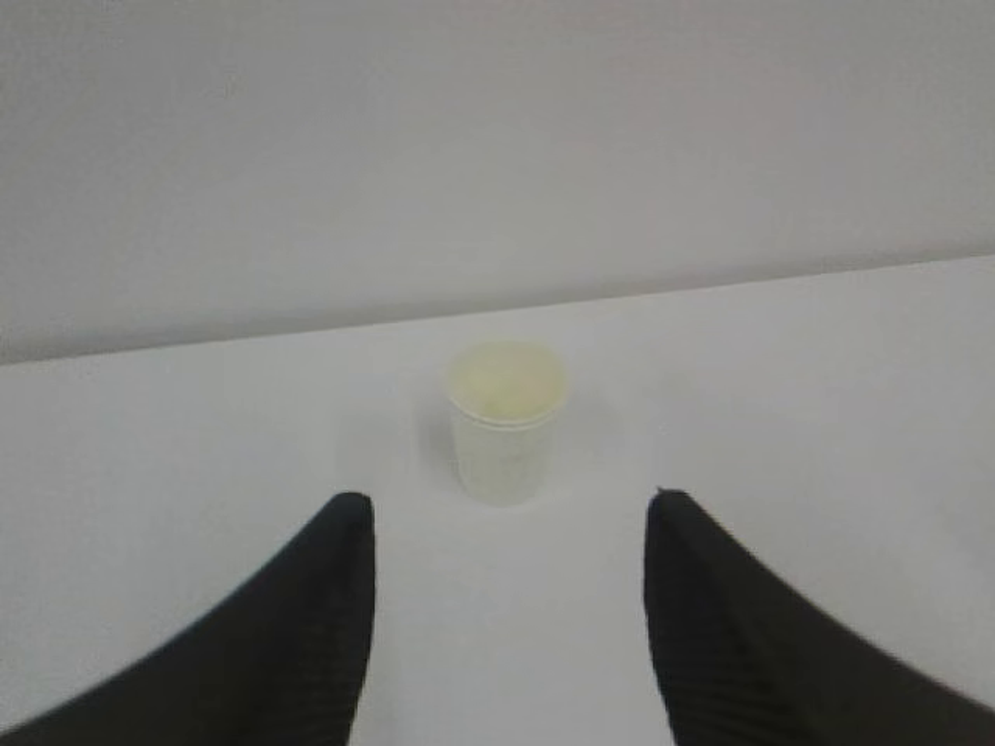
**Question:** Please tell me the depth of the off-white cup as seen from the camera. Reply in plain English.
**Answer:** Approximately 47.5 centimetres.

